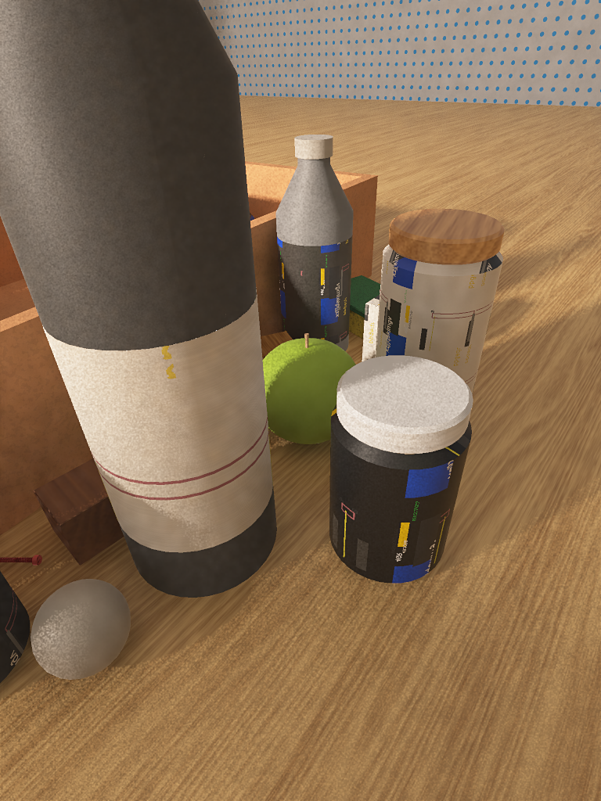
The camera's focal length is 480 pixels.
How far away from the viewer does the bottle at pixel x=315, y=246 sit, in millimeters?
388
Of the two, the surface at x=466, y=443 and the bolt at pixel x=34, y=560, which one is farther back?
bolt at pixel x=34, y=560
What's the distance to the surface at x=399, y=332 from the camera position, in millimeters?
316
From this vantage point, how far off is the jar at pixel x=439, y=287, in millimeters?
286
